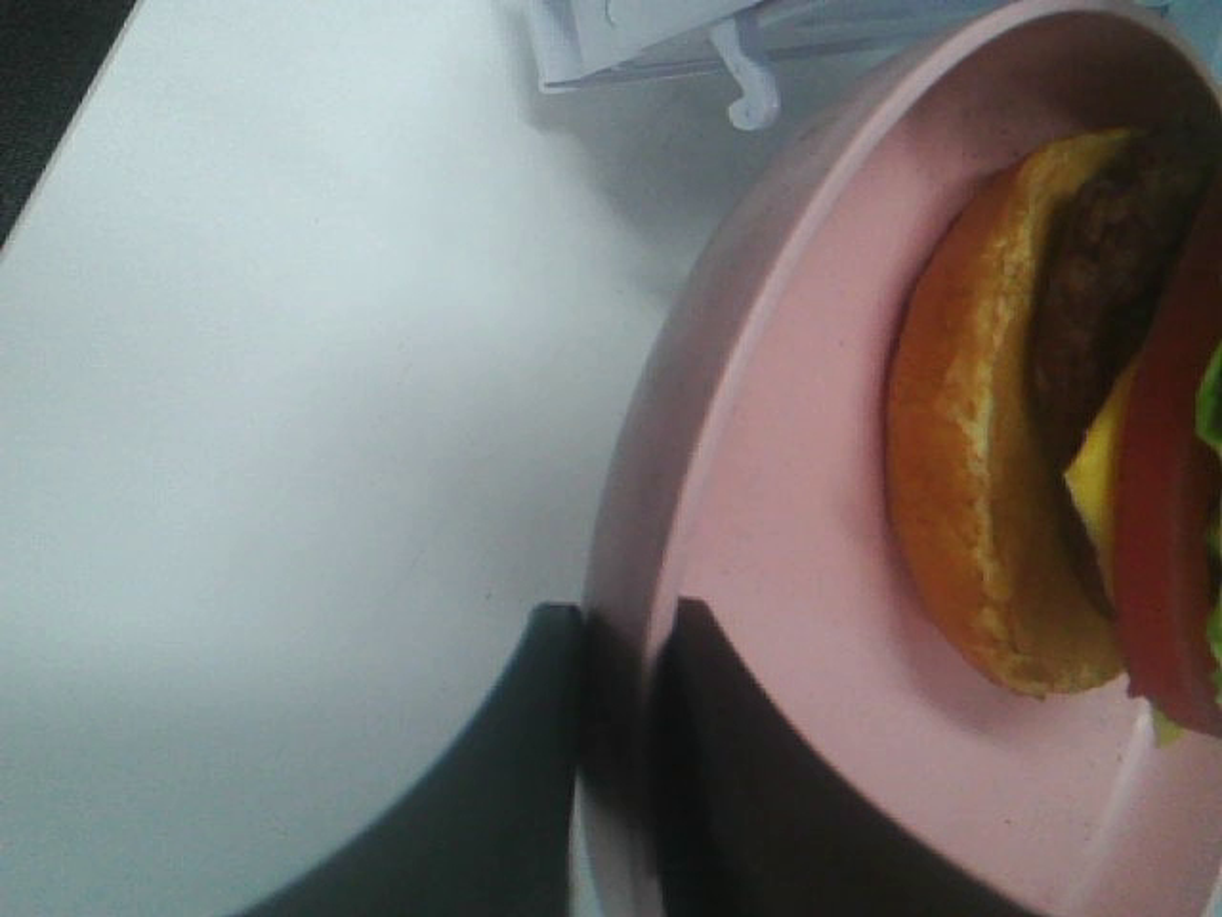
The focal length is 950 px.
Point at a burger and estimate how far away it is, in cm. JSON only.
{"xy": [1054, 381], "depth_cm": 14.9}
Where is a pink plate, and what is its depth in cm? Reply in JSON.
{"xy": [745, 488], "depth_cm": 14.9}
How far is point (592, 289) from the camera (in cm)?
29.0
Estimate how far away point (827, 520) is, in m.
0.16
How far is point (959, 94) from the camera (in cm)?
15.7
